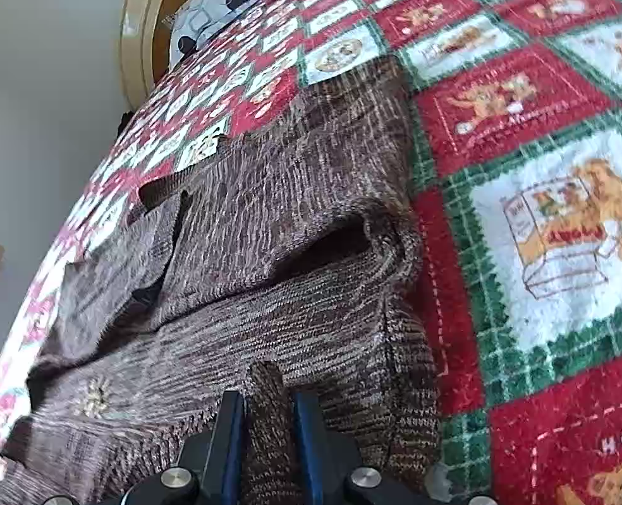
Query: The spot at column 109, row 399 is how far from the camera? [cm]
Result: 22.1 centimetres
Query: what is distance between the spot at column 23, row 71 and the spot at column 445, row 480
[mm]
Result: 2406 millimetres
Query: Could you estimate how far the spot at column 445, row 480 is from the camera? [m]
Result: 0.084 metres
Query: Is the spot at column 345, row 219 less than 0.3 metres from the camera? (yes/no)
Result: Yes
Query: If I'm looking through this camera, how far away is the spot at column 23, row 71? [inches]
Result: 60.4 inches
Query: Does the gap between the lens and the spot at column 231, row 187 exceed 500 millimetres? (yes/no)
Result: No
